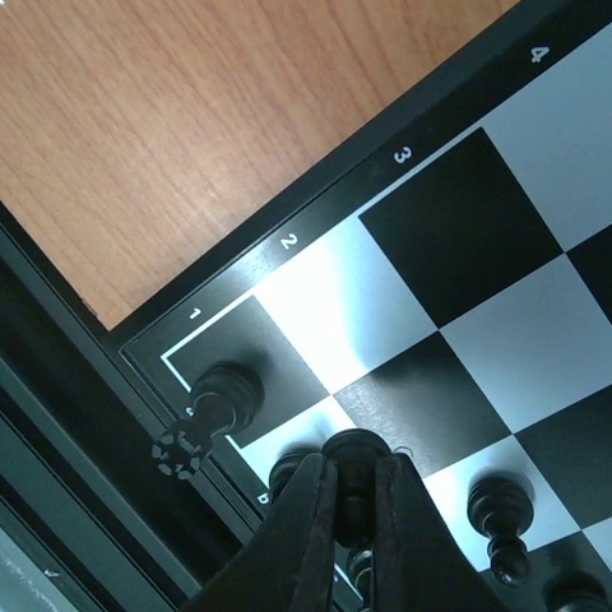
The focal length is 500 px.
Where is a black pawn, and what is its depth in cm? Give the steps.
Location: (499, 506)
Endpoints: (501, 477), (501, 582)
Span in the image = 582 - 477 = 105 px
Physical span ≈ 2.4 cm
Depth = focal length · physical span / span in the image = 500 · 2.4 / 105 = 11.4 cm
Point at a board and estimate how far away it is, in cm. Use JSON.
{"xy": [522, 293], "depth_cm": 10.9}
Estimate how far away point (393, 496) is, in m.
0.07
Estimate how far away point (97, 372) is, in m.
0.18
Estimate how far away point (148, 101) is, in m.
0.13
